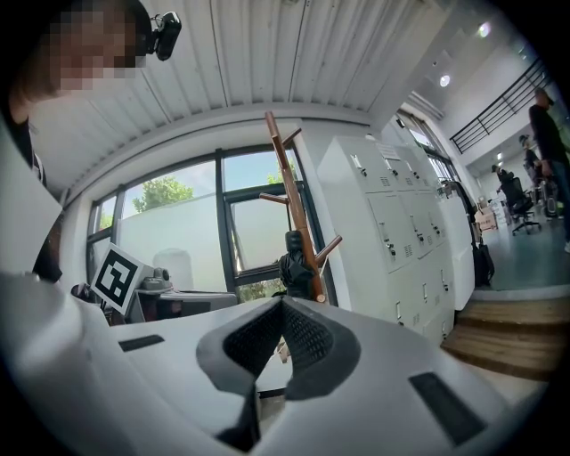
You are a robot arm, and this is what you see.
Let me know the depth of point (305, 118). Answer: 53.1 in
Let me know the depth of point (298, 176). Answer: 58.3 in
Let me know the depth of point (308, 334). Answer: 2.7 in
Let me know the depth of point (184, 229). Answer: 47.2 in
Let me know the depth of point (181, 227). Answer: 47.2 in
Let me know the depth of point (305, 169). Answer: 53.4 in
